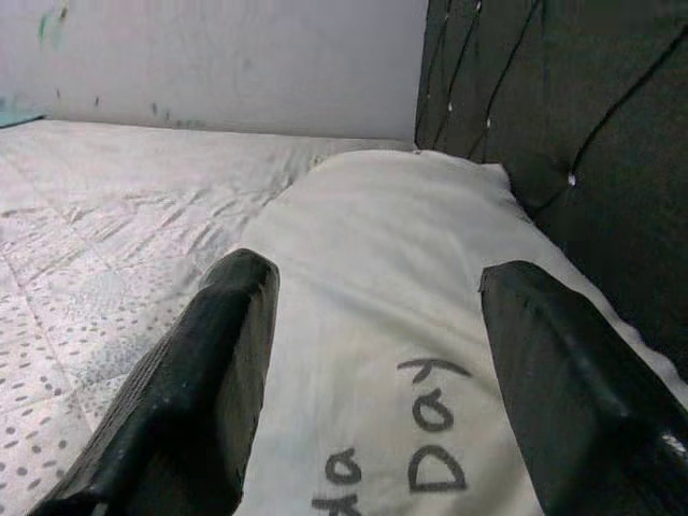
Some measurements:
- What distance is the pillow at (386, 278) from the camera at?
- 0.262 meters
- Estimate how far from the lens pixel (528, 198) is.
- 0.525 meters
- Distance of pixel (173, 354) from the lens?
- 0.062 meters
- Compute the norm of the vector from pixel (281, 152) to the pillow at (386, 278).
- 0.971 meters
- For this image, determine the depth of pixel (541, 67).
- 0.505 meters
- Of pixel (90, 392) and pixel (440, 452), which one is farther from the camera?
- pixel (90, 392)
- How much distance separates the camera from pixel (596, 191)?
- 0.387 meters
